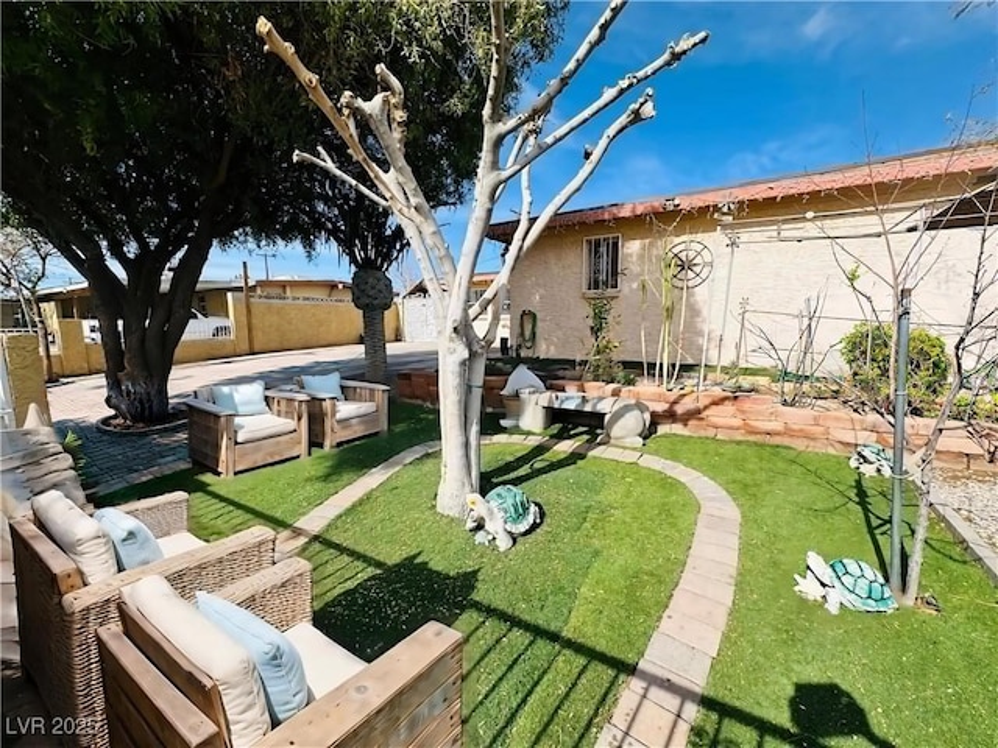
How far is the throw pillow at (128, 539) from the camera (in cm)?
216.3
